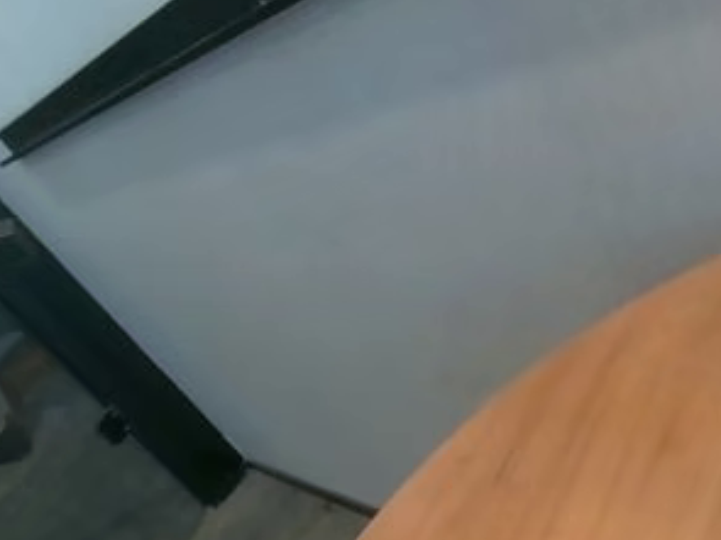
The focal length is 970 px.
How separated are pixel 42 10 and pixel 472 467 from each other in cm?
93.7

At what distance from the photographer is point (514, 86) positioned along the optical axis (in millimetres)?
719

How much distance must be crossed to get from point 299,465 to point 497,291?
1352 millimetres

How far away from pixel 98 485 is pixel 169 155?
7.301ft

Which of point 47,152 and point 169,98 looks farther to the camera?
point 47,152

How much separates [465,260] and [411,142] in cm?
14.4

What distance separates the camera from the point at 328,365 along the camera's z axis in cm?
150.6

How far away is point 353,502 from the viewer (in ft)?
6.930

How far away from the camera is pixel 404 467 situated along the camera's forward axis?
1637 millimetres

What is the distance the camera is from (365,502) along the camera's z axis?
201.7 cm

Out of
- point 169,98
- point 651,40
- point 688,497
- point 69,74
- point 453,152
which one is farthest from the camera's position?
point 69,74

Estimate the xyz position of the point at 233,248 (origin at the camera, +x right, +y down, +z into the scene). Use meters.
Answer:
(-0.183, -0.029, 1.425)

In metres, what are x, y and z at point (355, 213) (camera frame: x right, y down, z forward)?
(-0.004, -0.059, 1.064)

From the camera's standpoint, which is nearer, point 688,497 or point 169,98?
point 688,497

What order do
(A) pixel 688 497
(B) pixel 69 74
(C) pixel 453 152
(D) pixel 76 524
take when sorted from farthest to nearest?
(D) pixel 76 524 > (B) pixel 69 74 > (C) pixel 453 152 > (A) pixel 688 497

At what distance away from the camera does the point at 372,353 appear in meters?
1.339

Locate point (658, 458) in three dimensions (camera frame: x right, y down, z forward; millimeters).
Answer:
(150, 94, 470)

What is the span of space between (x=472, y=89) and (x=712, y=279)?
0.269 m

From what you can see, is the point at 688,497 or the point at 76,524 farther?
the point at 76,524

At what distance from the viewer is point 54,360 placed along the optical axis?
2.400 meters

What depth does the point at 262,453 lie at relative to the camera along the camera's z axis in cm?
238.5

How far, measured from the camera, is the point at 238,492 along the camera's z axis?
2600 millimetres

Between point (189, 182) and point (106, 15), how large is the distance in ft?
0.921
